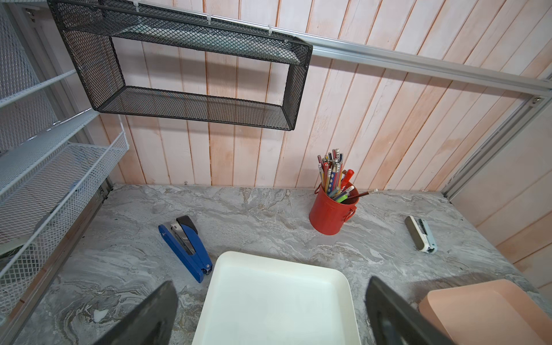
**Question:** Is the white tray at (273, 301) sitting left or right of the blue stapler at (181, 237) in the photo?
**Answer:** Right.

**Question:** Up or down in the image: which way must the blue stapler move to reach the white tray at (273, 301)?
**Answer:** Down.

